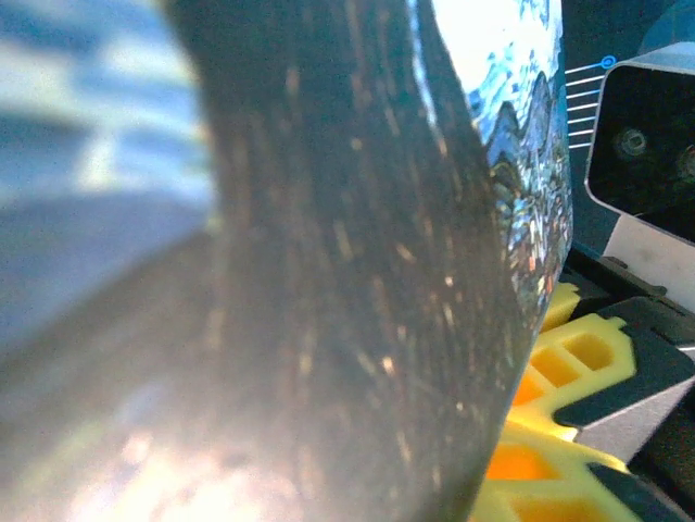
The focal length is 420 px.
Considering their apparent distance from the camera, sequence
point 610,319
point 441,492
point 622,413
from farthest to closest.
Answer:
1. point 610,319
2. point 622,413
3. point 441,492

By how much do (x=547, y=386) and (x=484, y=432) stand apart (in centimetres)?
4.1

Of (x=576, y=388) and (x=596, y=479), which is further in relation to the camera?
(x=576, y=388)

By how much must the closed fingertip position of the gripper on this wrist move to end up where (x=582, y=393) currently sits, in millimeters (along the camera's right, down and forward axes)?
(51, -5, 0)

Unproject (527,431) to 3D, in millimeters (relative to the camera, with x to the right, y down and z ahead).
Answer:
(30, 29, 71)

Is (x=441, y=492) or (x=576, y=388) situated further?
(x=576, y=388)

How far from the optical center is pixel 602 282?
0.426ft

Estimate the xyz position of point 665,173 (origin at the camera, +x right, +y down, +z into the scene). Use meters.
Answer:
(0.084, -0.023, 0.110)

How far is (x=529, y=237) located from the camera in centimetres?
8.6

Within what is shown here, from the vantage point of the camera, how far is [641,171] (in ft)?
0.38

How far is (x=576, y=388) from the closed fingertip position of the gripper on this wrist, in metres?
0.05

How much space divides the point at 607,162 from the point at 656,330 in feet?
0.16

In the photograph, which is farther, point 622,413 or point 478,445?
point 622,413

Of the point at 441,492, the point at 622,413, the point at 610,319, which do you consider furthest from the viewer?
the point at 610,319

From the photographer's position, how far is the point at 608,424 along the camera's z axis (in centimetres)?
8.9

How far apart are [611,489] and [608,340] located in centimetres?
5.8

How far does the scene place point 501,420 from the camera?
68mm

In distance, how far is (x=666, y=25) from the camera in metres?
0.57

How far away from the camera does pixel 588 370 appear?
0.10 m

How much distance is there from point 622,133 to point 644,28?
25.30 inches

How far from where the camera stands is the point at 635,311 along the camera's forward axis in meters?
0.11

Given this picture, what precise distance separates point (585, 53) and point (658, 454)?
2.211 feet

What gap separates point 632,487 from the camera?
5.6 centimetres

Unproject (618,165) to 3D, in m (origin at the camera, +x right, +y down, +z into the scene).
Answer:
(0.078, -0.027, 0.120)

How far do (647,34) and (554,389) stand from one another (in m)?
0.70
